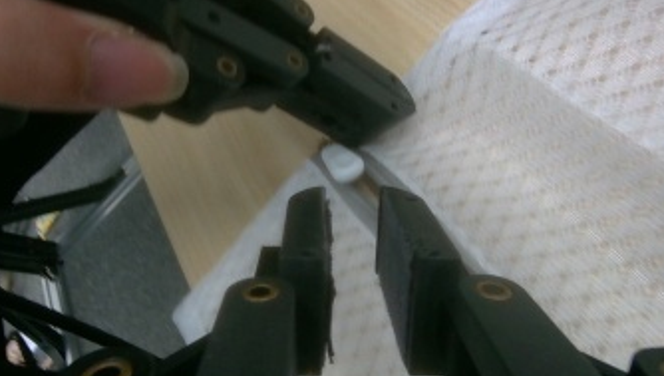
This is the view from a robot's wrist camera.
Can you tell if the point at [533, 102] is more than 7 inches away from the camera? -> no
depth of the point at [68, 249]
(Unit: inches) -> 48.4
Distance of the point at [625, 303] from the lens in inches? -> 4.5
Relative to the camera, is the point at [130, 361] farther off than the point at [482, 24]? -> no
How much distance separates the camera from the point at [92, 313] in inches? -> 43.5
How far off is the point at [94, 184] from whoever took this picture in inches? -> 45.5
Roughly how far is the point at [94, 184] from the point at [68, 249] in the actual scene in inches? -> 9.4
